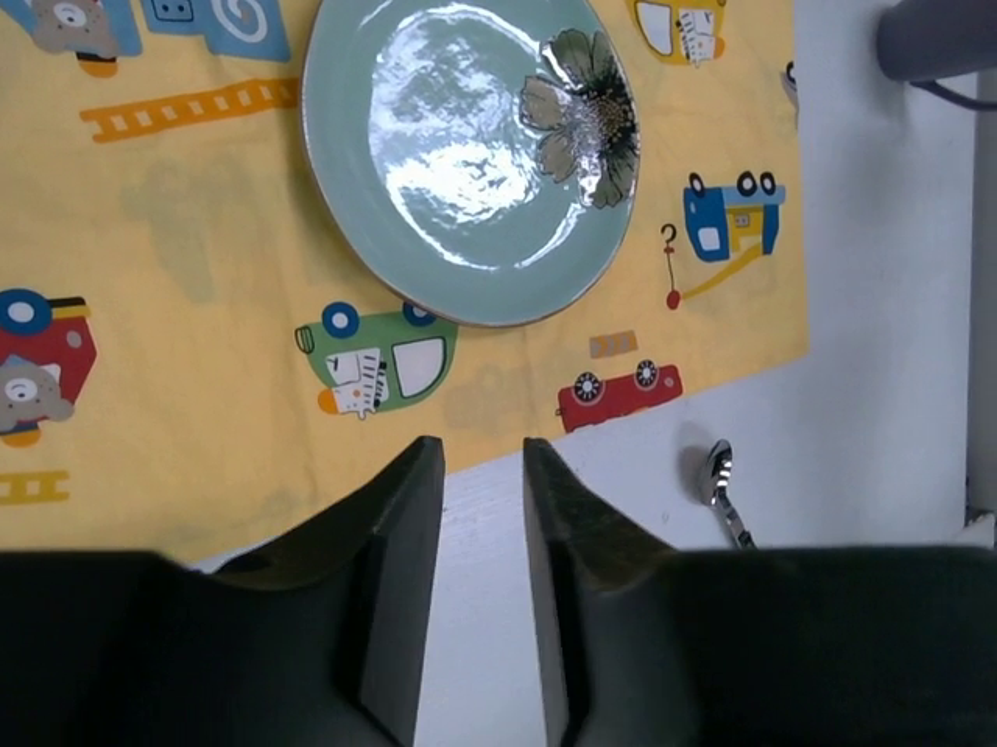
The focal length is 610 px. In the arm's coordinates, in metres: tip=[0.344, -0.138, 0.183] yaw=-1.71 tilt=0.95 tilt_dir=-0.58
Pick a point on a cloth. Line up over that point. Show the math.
Cloth: at (178, 260)
Where the gripper would land: (312, 399)
Offset right in the picture ≈ -0.055 m
Offset up in the picture ≈ 0.063 m
Picture right, in the arm's axes = (cos(yaw), sin(yaw)) = (cos(-1.71), sin(-1.71)) = (-0.139, -0.990)
Picture up, in the arm's axes = (-sin(yaw), cos(yaw)) = (0.990, -0.139)
Move = offset right × picture right + offset up × picture up = -0.055 × (-0.139, -0.990) + 0.063 × (0.990, -0.139) = (0.070, 0.046) m
Goal = tip + move = (0.344, -0.138) + (0.070, 0.046) = (0.414, -0.092) m
Length of the move = √(0.070² + 0.046²) = 0.084 m
Lined up before the move (within 0.02 m)? 0.084 ≥ 0.02, so no
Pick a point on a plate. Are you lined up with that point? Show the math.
Plate: at (472, 140)
Where the gripper would land: (312, 399)
Offset right in the picture ≈ 0.084 m
Offset up in the picture ≈ 0.133 m
Picture right, in the arm's axes = (cos(yaw), sin(yaw)) = (cos(-1.71), sin(-1.71)) = (-0.139, -0.990)
Picture up, in the arm's axes = (-sin(yaw), cos(yaw)) = (0.990, -0.139)
Move = offset right × picture right + offset up × picture up = 0.084 × (-0.139, -0.990) + 0.133 × (0.990, -0.139) = (0.120, -0.102) m
Goal = tip + move = (0.344, -0.138) + (0.120, -0.102) = (0.464, -0.240) m
Length of the move = √(0.120² + (-0.102)²) = 0.157 m
Lined up (within 0.02 m)? 0.157 ≥ 0.02, so no
